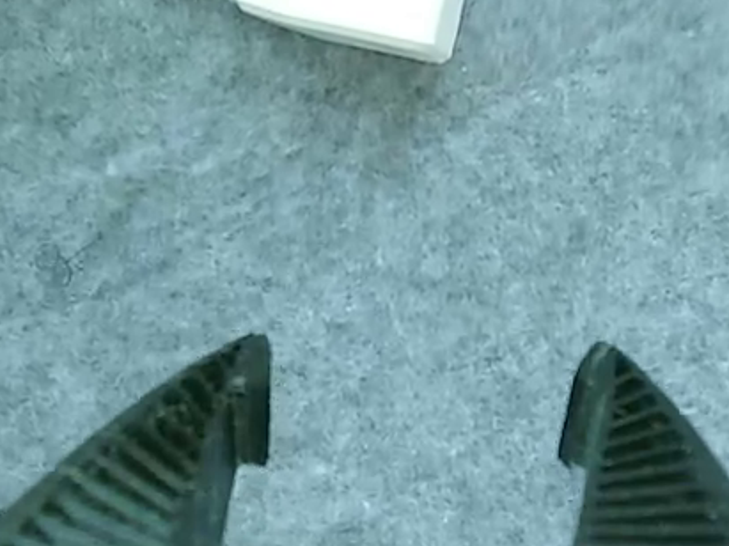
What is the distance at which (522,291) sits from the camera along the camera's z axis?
0.213 metres

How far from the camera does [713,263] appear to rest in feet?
0.684

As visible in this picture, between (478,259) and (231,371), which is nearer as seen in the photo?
(231,371)

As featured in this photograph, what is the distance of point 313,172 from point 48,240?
0.077 meters

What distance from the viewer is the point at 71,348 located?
8.79 inches

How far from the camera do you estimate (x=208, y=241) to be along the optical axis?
217 mm

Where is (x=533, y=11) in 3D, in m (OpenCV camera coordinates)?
(0.043, -0.067, 0.204)

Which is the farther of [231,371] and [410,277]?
[410,277]

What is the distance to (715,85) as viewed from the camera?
203mm

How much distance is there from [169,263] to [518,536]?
0.119m

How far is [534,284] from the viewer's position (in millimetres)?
212

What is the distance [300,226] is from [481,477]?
0.271 ft

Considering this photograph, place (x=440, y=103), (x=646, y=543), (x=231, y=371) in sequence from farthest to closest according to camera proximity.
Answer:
1. (x=440, y=103)
2. (x=231, y=371)
3. (x=646, y=543)

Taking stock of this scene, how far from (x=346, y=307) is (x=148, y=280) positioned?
55 mm

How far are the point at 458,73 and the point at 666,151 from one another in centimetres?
5.6

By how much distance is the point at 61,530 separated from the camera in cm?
8.8

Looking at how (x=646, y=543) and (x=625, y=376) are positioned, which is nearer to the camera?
(x=646, y=543)

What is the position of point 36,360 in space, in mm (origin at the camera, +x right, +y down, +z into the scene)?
(-92, 25, 224)

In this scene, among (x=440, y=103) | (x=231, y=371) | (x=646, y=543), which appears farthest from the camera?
(x=440, y=103)

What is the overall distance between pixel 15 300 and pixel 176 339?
0.157 feet

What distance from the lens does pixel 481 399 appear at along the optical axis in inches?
8.53

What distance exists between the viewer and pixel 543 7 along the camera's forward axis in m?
0.204

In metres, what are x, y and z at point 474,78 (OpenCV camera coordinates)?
(0.029, -0.051, 0.207)
